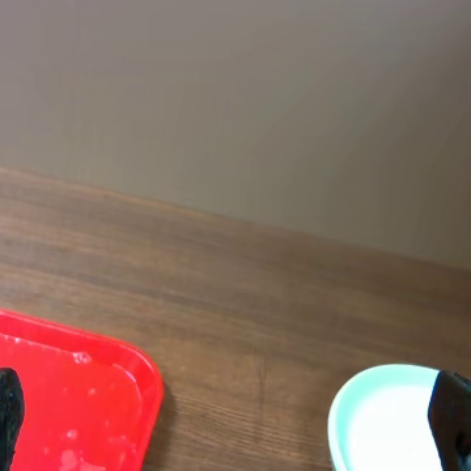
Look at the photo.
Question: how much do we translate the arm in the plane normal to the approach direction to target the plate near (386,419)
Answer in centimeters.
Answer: 12.8 cm to the right, 20.6 cm down

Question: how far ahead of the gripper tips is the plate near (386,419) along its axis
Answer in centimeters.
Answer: 17.7 cm

